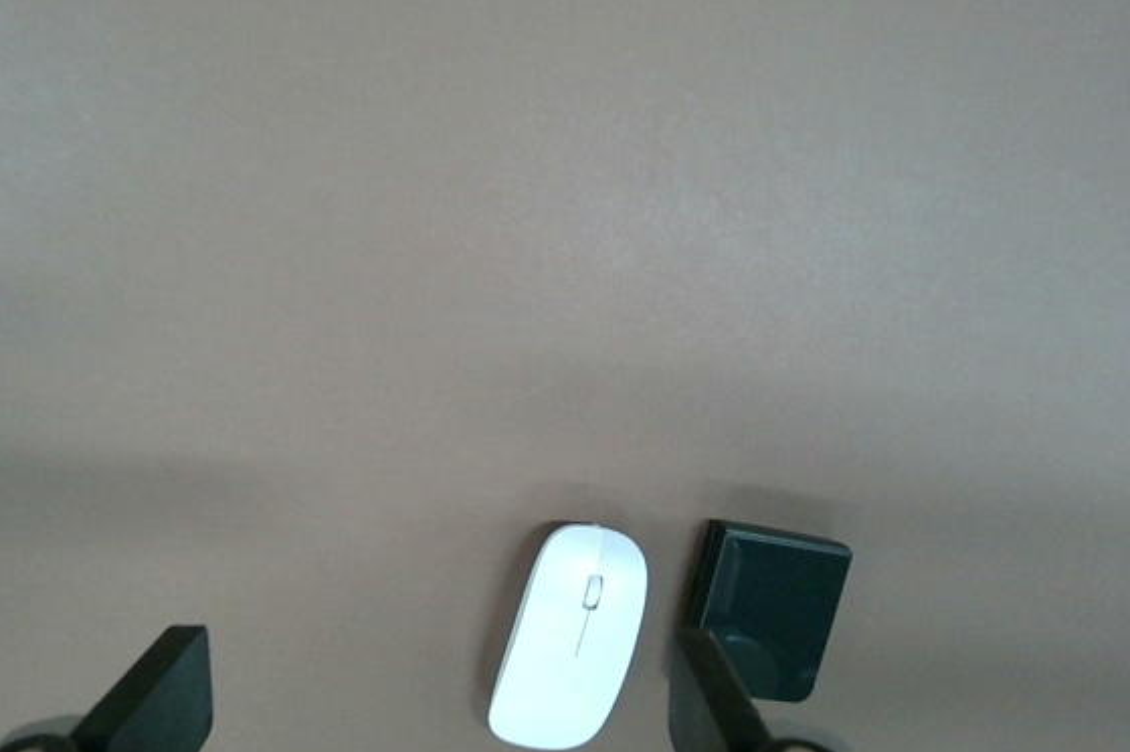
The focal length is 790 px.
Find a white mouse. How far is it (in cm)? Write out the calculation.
Location: (575, 631)
Edges: (538, 749), (608, 530)
Apparent size = √((608 - 538)² + (749 - 530)²) = 230 px
Actual size ≈ 10.8 cm
Distance from the camera = focal length · actual size / apparent size = 790 · 10.8 / 230 = 37.1 cm
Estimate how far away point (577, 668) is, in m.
0.351
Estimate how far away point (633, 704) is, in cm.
38.6
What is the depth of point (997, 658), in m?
0.420
